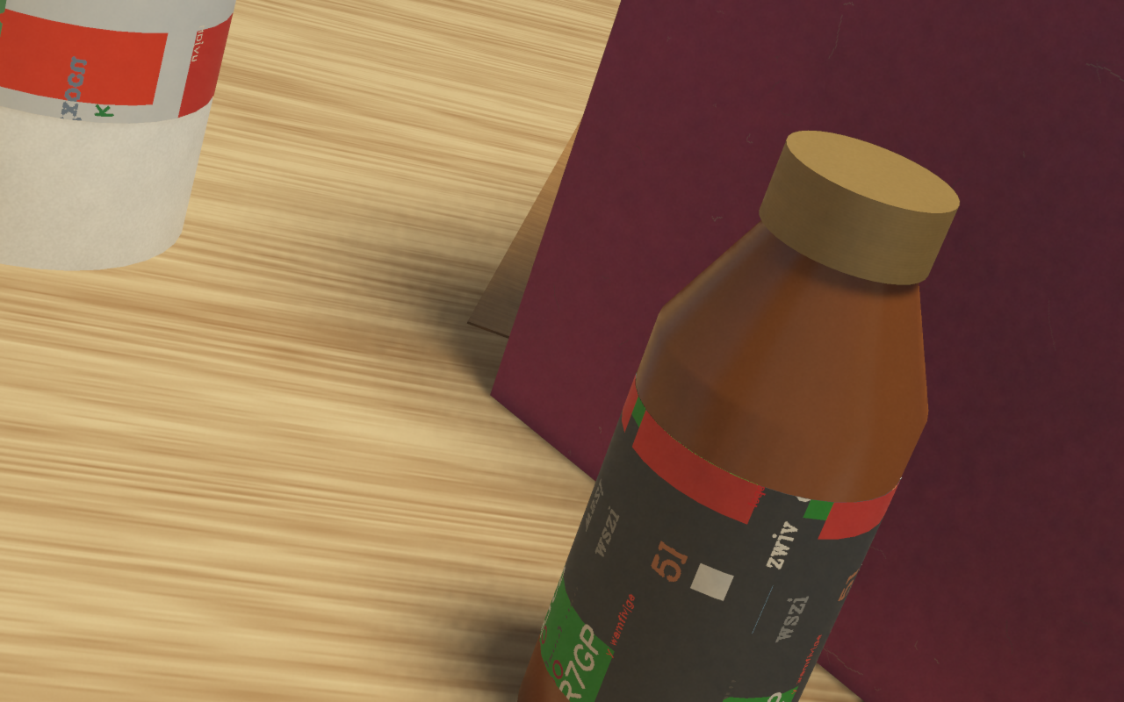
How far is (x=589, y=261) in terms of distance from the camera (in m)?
0.411

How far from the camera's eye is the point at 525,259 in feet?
1.712

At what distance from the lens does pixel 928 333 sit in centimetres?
34.9

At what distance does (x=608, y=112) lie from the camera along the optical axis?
1.317 feet

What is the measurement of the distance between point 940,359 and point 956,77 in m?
0.055

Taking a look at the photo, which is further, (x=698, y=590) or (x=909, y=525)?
(x=909, y=525)

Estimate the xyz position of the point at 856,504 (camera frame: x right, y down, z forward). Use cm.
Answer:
(4.9, 2.5, 29.1)

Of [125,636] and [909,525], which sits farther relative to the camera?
[909,525]

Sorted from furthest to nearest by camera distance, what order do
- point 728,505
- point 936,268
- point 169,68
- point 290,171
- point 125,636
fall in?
1. point 290,171
2. point 169,68
3. point 936,268
4. point 125,636
5. point 728,505

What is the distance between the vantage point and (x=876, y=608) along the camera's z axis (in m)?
0.366

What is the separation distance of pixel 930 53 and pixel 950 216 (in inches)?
2.78

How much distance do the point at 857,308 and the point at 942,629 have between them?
101 millimetres

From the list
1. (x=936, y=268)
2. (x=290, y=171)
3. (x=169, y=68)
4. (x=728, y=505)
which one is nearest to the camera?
(x=728, y=505)

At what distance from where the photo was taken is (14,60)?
1.315 ft

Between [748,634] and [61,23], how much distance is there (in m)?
0.215

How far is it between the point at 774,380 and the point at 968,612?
0.315 ft

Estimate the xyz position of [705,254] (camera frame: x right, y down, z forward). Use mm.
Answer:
(32, -21, 387)

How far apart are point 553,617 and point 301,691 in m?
0.048

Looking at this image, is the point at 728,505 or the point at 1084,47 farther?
the point at 1084,47

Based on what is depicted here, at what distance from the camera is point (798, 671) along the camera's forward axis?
0.311 m

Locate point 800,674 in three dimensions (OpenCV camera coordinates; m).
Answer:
(0.042, 0.057, 0.312)

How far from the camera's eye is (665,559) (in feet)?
0.973

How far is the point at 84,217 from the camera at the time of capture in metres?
0.426
